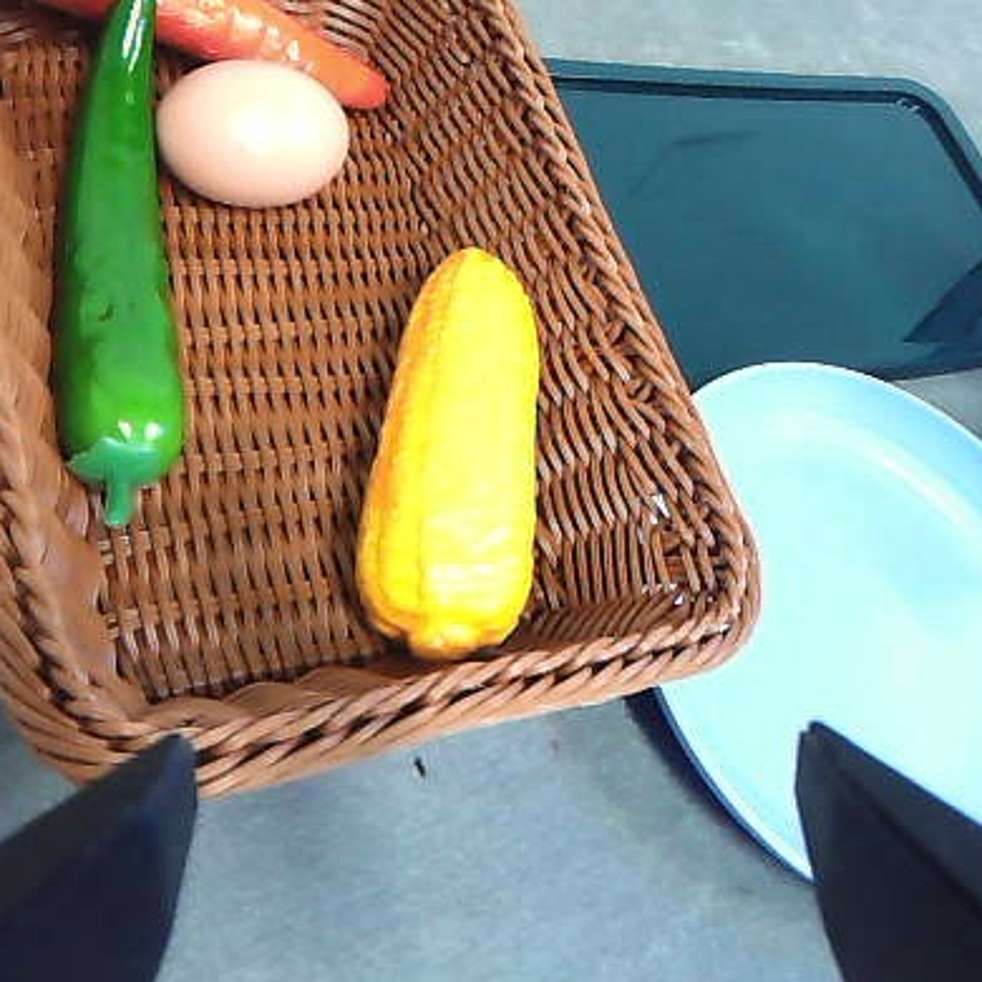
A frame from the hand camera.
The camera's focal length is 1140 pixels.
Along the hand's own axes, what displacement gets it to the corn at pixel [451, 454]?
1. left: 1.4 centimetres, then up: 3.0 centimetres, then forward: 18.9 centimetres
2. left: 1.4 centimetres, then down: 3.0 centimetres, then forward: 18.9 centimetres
2
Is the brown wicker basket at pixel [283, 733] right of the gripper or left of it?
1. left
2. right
1
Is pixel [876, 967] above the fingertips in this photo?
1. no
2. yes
1
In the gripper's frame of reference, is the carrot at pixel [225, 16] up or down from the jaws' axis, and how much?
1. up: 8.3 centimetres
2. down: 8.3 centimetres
1
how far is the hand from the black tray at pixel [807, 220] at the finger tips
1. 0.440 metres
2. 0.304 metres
1
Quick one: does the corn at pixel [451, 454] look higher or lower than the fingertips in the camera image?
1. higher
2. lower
1
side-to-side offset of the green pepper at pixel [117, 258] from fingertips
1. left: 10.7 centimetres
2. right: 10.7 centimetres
1
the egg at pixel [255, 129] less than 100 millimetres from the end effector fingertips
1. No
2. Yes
1
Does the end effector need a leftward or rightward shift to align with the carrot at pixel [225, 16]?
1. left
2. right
1
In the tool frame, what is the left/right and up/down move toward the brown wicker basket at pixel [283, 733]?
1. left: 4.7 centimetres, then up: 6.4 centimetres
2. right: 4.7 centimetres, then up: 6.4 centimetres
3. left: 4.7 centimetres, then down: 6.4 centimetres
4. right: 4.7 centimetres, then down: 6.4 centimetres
3
